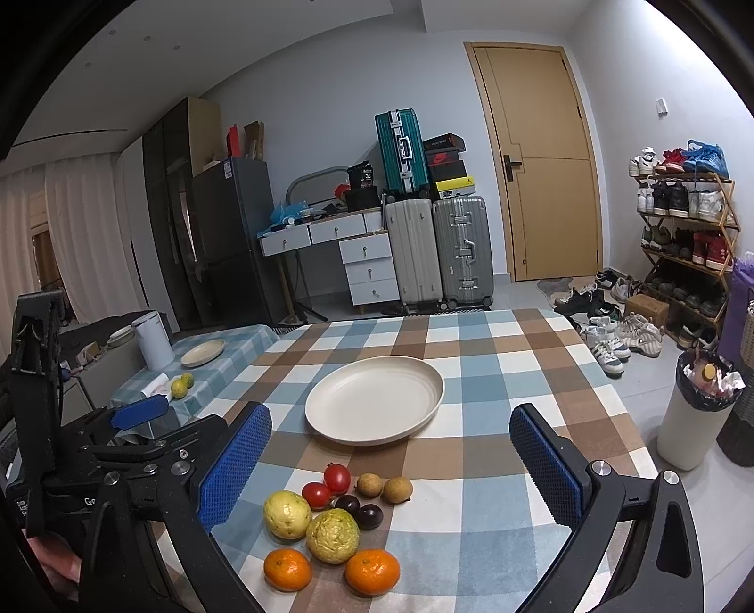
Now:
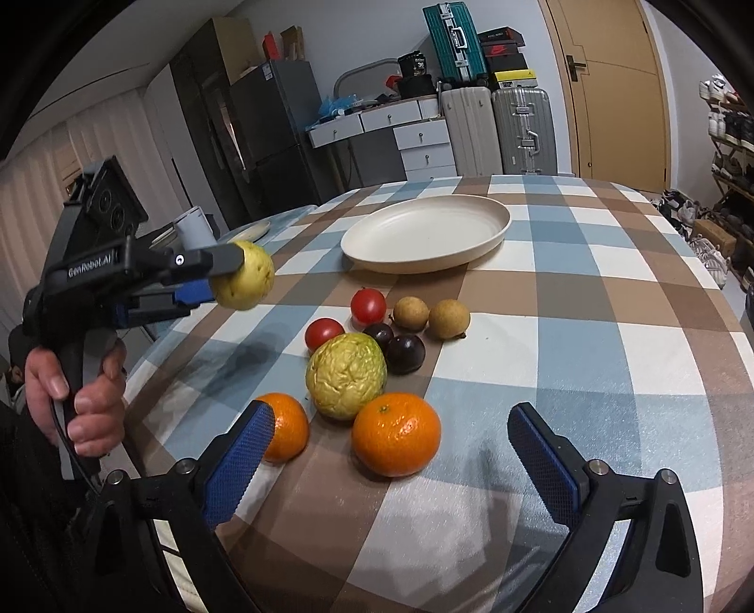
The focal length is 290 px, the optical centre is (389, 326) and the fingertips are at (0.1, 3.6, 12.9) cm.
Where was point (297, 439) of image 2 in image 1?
[306, 577]
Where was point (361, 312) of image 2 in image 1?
[333, 484]
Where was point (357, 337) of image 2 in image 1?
[339, 516]
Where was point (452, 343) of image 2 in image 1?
[401, 505]
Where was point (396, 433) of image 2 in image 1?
[374, 574]
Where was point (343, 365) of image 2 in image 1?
[334, 536]
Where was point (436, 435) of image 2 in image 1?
[397, 571]
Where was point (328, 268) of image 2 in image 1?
[295, 428]
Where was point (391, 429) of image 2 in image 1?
[371, 572]
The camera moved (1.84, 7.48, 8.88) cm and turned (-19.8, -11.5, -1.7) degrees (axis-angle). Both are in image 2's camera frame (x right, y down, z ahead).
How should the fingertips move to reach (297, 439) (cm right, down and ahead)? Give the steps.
Match in image 1: (306, 577)
Lens distortion: too large to triangulate
Depth by eye ≈ 15.0 cm
Right of the camera ≈ -5.2 cm
Down from the camera ≈ 6.4 cm
Offset = (right, down, depth) - fingertips = (-5.2, 6.4, 15.0) - (0.1, 3.6, 12.9) = (-5.3, 2.8, 2.1) cm
Between the fingers? no
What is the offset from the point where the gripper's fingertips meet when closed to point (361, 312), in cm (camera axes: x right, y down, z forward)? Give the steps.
Match in image 1: (333, 484)
Lens distortion: too large to triangulate
Depth by eye ≈ 22.6 cm
Right of the camera = (x - centre x) * depth / focal length = (361 - 389) * 22.6 / 290 = -2.2 cm
Down from the camera = (y - centre y) * depth / focal length = (312 - 326) * 22.6 / 290 = -1.1 cm
Offset = (right, down, depth) - fingertips = (-2.2, -1.1, 22.6) - (0.1, 3.6, 12.9) = (-2.3, -4.7, 9.7) cm
Between the fingers? no
